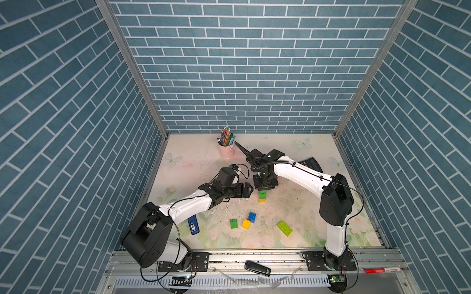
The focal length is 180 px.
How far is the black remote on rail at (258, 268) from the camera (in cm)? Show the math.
True span ≈ 11.0 cm
Endpoints: (244, 263), (271, 272)
Apparent span = √((271 − 244)² + (272 − 263)²) = 28 px
Distance from the camera = focal length × true span ÷ apparent span = 180 × 11.0 ÷ 28 = 70.7 cm
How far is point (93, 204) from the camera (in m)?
0.666
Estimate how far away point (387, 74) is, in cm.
84.2
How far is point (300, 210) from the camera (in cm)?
90.1
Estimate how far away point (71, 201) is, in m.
0.583
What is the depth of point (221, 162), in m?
1.080
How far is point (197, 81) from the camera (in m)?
0.976
